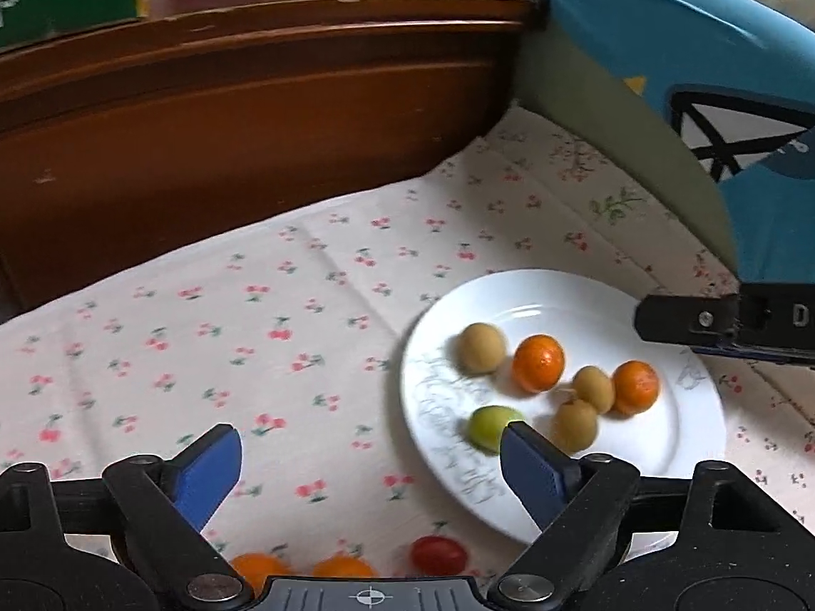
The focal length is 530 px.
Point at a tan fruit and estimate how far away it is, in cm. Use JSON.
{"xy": [480, 347], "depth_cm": 29.4}
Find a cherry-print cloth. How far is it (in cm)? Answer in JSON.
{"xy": [200, 339], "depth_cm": 31.0}
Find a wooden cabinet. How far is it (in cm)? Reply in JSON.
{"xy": [227, 112], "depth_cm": 34.8}
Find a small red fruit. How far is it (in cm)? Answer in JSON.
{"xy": [438, 554], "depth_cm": 21.9}
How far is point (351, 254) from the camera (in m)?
0.373
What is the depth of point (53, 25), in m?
0.245
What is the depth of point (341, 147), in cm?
40.9
